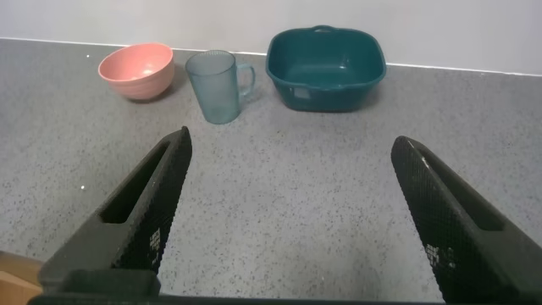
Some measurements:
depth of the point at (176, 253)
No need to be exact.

352 millimeters

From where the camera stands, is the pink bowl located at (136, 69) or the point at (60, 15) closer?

the pink bowl located at (136, 69)

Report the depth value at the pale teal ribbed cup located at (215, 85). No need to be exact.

447 millimeters

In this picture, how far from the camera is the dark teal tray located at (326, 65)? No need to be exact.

605 millimeters

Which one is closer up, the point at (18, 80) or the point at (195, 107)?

the point at (195, 107)

